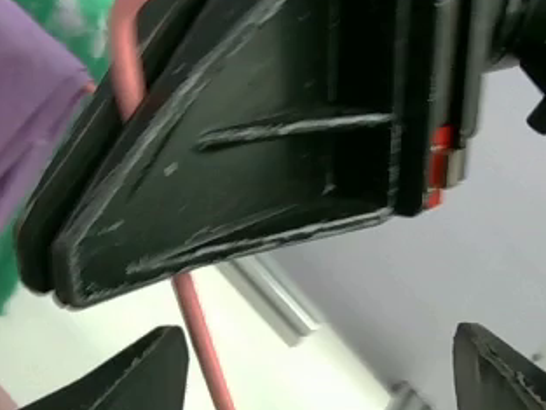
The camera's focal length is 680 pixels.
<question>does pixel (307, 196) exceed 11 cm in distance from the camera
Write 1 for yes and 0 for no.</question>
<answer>1</answer>
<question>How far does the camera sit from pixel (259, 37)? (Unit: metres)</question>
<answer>0.137</answer>
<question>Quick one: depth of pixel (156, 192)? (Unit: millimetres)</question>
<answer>124</answer>
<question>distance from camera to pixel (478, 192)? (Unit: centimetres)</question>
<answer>83.4</answer>
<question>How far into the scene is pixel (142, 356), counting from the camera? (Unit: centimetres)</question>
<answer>12.0</answer>
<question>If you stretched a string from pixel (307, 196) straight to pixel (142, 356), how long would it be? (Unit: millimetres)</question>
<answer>57</answer>
